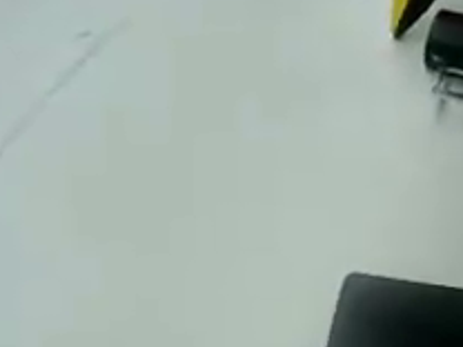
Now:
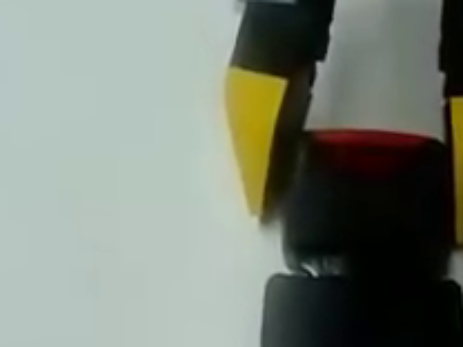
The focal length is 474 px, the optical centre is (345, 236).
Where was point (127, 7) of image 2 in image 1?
[240, 59]
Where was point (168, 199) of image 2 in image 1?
[261, 217]
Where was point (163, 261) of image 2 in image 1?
[250, 265]
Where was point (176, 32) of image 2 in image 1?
[283, 85]
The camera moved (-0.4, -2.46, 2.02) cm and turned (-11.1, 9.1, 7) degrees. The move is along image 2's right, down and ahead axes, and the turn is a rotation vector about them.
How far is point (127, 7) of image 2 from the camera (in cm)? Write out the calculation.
Same point in image 1: (240, 59)
Lens distortion: too large to triangulate
Depth by eye ~ 21.8 cm
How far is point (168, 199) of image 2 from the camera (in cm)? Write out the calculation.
Same point in image 1: (261, 217)
Lens distortion: too large to triangulate
Depth by eye ~ 16.0 cm
